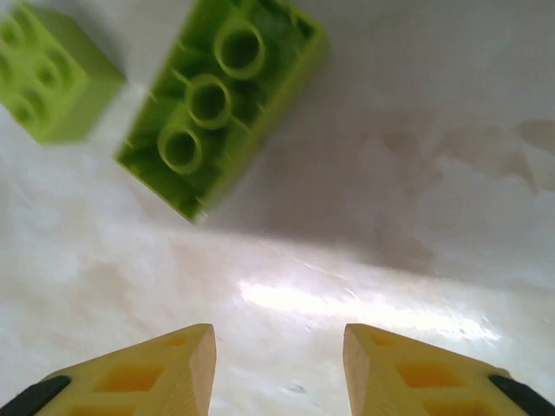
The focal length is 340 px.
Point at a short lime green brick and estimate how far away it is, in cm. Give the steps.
Location: (48, 74)
Endpoints: (9, 113), (85, 33)
Apparent size = sqrt((85 - 9)**2 + (113 - 33)**2) = 110 px
Real size ~ 3.7 cm
Distance = focal length * real size / apparent size = 340 * 3.7 / 110 = 11.4 cm
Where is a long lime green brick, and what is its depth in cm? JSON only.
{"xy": [221, 100], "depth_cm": 10.0}
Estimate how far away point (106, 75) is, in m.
0.110
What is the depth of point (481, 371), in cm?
6.5
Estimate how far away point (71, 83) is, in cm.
10.3
